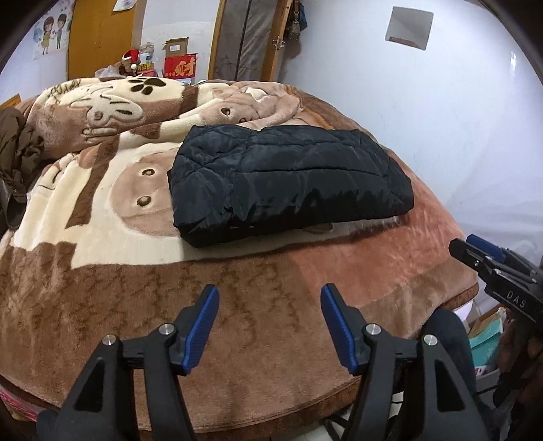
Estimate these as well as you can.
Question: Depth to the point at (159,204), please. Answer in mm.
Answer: It's about 362 mm away.

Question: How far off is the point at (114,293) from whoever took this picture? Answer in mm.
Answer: Depth: 232 mm.

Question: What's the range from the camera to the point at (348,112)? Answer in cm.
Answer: About 149.0 cm.

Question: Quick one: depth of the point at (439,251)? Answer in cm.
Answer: It's 36.0 cm away.

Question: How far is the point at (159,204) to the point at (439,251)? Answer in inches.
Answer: I'd say 24.2 in.

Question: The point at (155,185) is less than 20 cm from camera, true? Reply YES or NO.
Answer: NO

